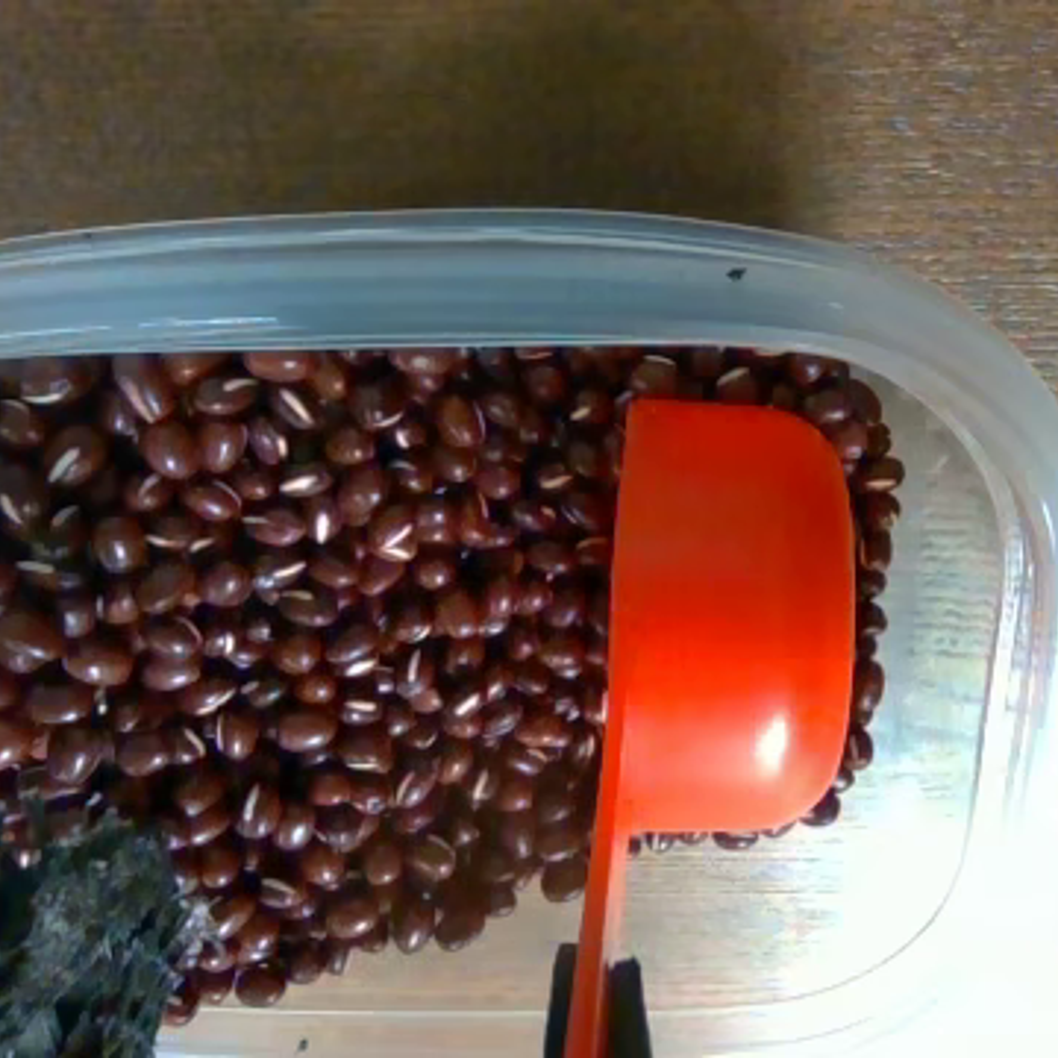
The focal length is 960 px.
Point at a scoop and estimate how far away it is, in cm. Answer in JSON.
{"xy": [730, 562], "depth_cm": 10.9}
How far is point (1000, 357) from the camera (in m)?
0.095
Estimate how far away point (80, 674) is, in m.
0.117
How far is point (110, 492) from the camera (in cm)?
11.2
